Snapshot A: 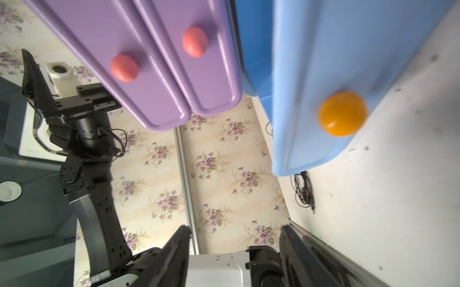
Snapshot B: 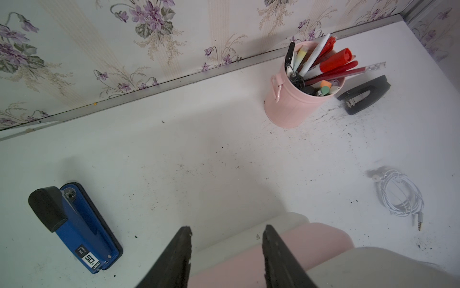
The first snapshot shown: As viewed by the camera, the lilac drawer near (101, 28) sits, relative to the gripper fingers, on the left.
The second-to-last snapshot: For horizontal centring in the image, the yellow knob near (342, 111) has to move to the left.
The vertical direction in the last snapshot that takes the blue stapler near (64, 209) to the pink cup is up.
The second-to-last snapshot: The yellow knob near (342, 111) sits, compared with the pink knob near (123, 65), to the right in the photo.
